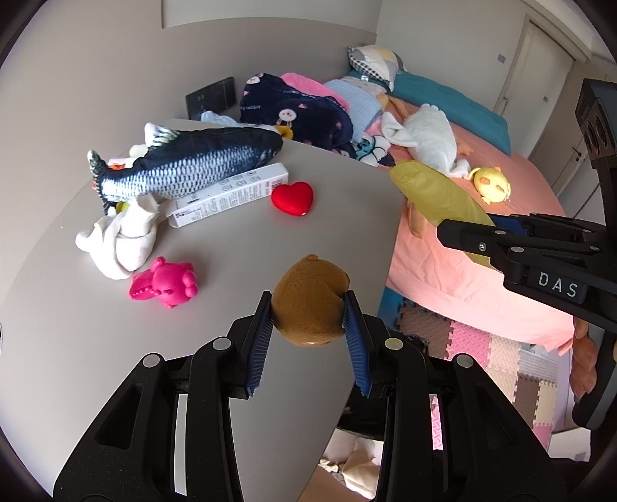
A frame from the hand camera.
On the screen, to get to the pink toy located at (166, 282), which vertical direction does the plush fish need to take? Down.
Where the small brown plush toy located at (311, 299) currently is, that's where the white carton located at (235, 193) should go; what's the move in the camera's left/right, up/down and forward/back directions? Right 82 mm, down 81 mm and back 145 mm.
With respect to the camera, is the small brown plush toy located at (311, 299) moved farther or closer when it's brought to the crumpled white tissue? Farther.
